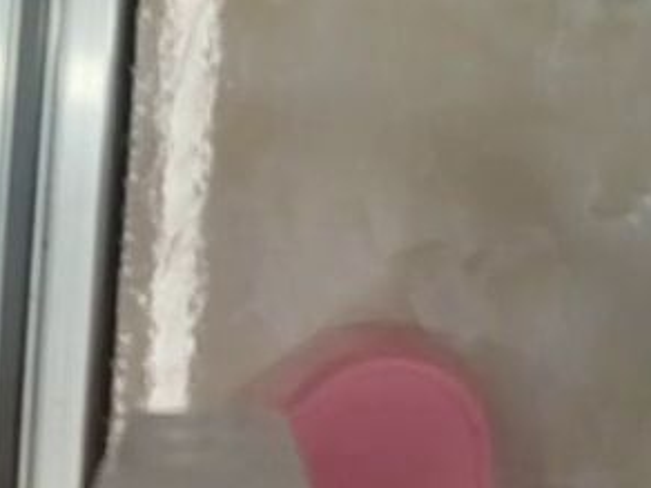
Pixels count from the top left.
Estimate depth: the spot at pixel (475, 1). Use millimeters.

179 millimeters

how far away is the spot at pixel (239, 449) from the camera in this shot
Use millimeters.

99 millimeters

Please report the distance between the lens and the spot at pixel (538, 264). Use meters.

0.180 meters

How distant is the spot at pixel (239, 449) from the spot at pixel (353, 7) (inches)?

4.0 inches

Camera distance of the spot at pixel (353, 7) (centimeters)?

18.2 centimeters

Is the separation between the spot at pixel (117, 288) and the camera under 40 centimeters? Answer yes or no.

Yes

